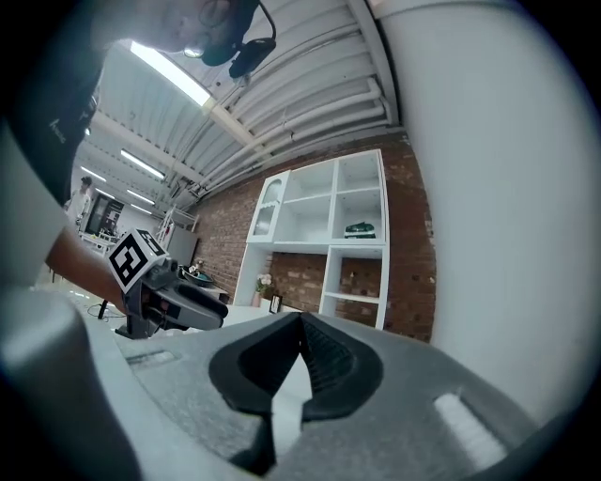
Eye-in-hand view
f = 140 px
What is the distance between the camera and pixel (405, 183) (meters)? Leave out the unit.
0.94
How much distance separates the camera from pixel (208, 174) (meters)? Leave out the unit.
2.90
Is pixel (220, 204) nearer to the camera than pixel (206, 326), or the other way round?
pixel (206, 326)
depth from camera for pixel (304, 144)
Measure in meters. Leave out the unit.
1.56
